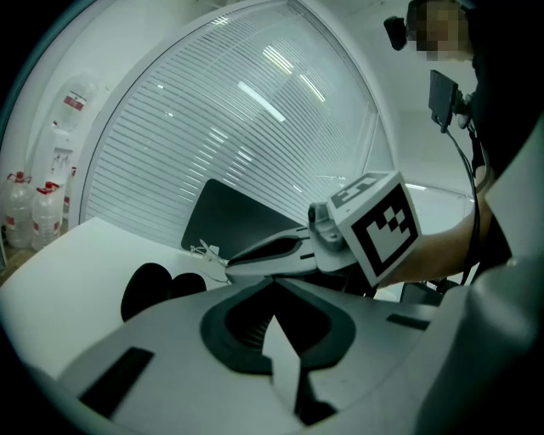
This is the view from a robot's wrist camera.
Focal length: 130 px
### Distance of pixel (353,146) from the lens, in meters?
around 0.69 meters

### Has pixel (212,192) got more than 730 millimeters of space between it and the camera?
no

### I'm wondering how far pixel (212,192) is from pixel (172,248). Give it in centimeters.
around 22 centimeters

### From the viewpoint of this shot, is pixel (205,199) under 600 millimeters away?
yes

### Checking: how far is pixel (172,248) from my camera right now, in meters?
around 0.33 meters

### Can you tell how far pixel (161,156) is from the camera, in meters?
around 0.27 meters

